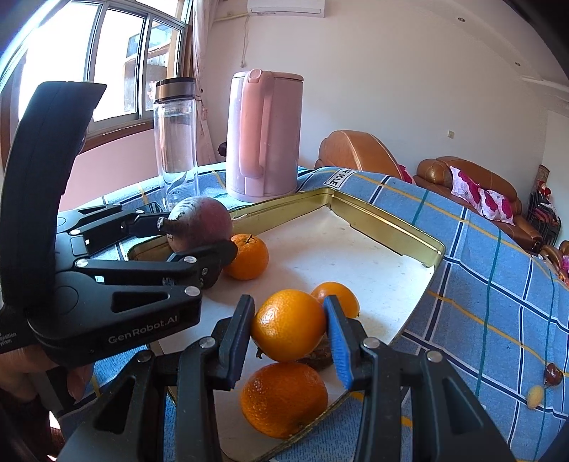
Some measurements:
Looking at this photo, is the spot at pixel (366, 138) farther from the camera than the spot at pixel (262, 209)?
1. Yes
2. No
1. Yes
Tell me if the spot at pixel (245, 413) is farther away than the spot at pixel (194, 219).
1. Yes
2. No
2. No
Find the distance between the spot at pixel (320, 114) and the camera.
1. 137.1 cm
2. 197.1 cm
2. 197.1 cm
